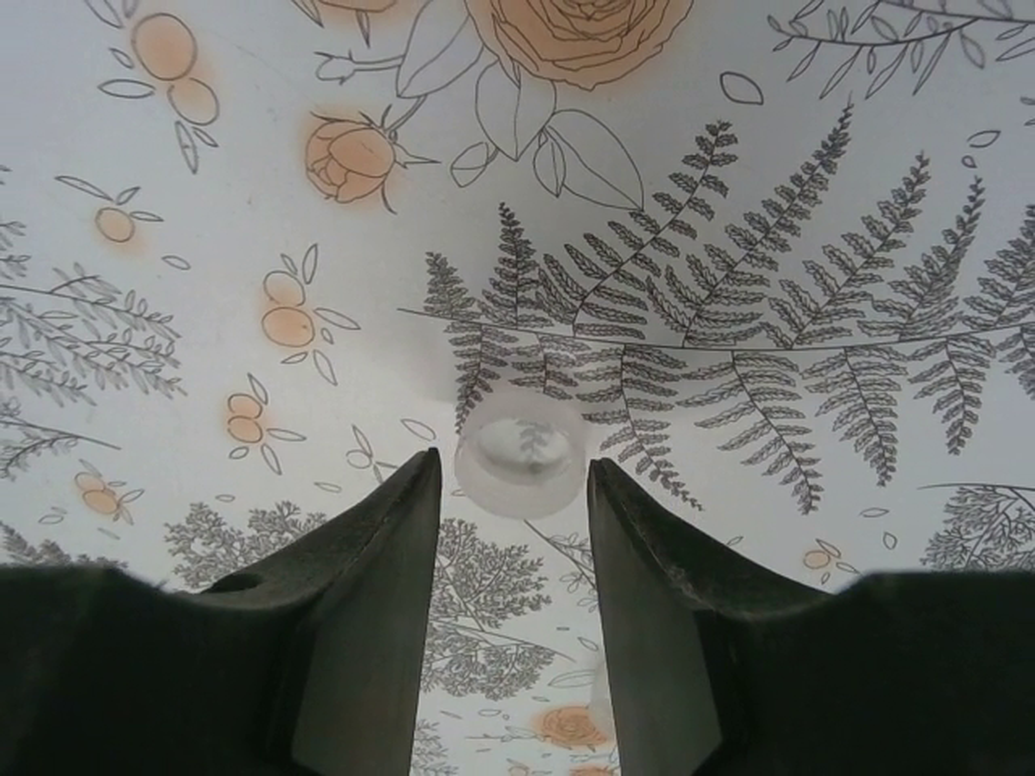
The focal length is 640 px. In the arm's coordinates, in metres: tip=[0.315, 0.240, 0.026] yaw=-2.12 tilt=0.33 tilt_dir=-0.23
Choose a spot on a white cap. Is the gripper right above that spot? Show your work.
White cap: at (518, 440)
Where the gripper would land: (520, 426)
Offset right in the picture ≈ 0.000 m
Offset up in the picture ≈ -0.005 m
Picture right, in the arm's axes = (cos(yaw), sin(yaw)) = (cos(-2.12), sin(-2.12)) = (-0.522, -0.853)
Picture up, in the arm's axes = (-sin(yaw), cos(yaw)) = (0.853, -0.522)
Move = offset right * picture right + offset up * picture up = 0.000 * (-0.522, -0.853) + (-0.005) * (0.853, -0.522) = (-0.004, 0.003) m
New position = tip + move = (0.315, 0.240) + (-0.004, 0.003) = (0.311, 0.243) m
Length of the move = sqrt((-0.004)^2 + 0.003^2) = 0.005 m
Lined up (within 0.02 m)? 0.005 < 0.02, so yes
